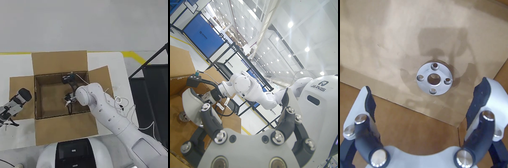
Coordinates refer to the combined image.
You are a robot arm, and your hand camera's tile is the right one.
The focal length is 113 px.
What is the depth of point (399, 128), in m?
0.197
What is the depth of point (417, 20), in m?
0.161
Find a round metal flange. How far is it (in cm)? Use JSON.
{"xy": [434, 78], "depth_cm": 17.9}
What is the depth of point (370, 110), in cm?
9.8
